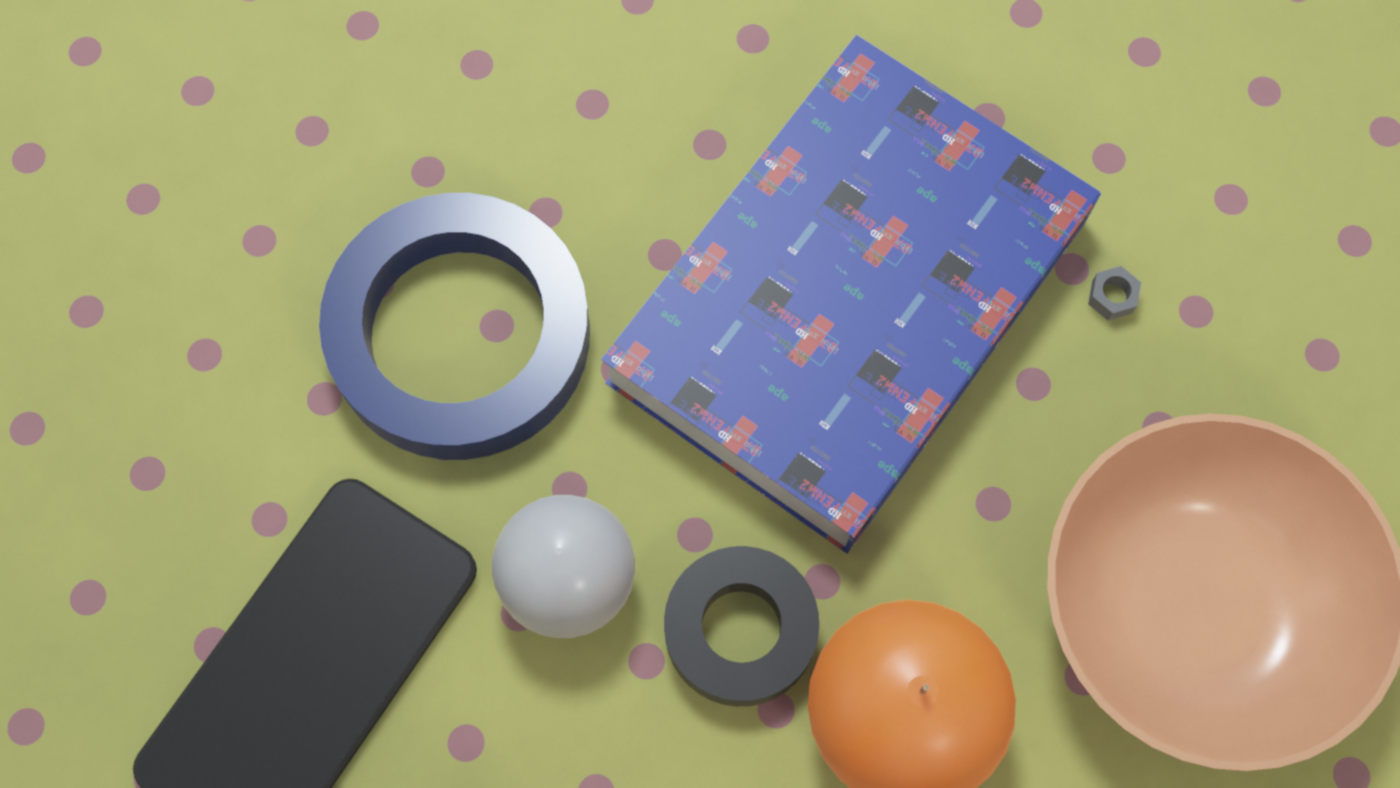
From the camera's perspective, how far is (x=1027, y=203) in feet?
2.46

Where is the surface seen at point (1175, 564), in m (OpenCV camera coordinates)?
(0.196, 0.070, 0.733)

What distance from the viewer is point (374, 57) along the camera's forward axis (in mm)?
805

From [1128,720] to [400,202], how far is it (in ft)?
1.24

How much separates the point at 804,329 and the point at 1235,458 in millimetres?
183

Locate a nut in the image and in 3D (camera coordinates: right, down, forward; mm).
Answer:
[1121,281], at (182, -48, 768)

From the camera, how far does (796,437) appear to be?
2.358 ft

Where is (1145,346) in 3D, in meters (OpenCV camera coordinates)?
(0.191, -0.020, 0.765)

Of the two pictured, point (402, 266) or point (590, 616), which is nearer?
point (590, 616)

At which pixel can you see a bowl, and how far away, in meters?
(1227, 592), 0.730 meters

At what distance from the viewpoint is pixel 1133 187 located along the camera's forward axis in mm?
787

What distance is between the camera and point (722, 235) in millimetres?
744

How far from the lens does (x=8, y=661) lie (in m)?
0.72

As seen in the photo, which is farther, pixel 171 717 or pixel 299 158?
pixel 299 158

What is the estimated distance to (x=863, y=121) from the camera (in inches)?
29.92

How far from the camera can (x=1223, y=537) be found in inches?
28.98

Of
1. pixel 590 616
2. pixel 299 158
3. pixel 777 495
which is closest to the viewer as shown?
pixel 590 616

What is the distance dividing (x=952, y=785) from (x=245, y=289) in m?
0.36

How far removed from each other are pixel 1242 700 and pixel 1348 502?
0.09 metres
